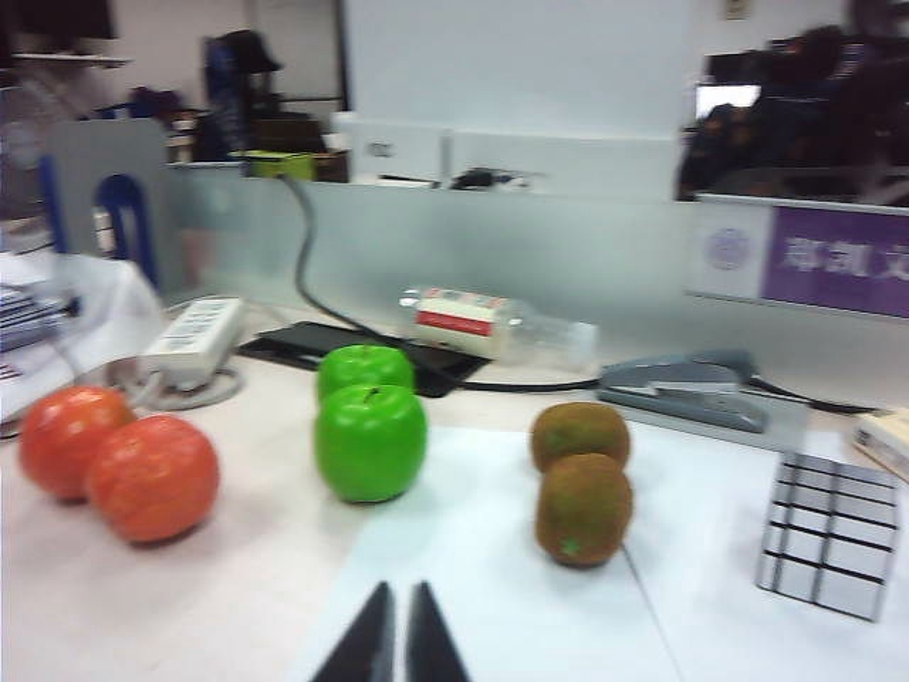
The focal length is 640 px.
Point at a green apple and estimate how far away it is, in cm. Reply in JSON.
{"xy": [371, 426], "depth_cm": 41.1}
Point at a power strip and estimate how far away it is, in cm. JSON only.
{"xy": [188, 354], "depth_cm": 59.1}
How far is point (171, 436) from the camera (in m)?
0.392
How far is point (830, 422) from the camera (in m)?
0.528
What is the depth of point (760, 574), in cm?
35.5
